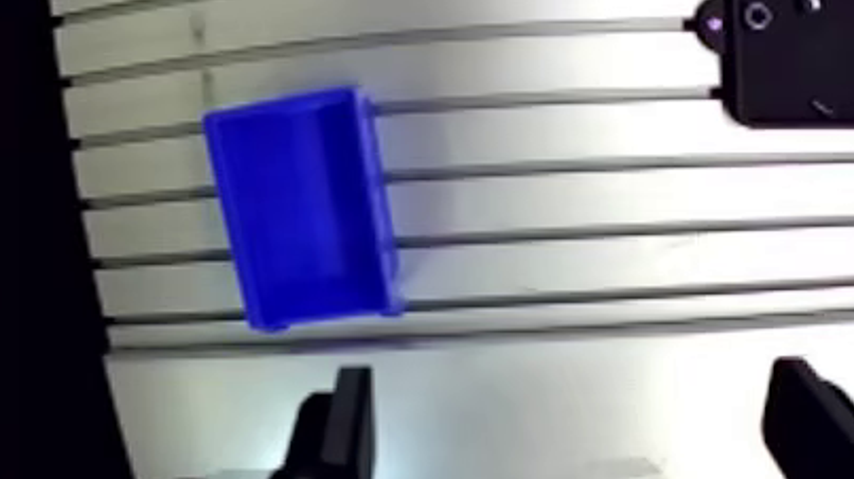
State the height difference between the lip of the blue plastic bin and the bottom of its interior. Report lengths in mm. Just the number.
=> 72
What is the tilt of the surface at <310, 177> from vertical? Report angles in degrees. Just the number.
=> 88
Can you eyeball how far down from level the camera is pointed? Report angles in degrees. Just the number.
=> 76
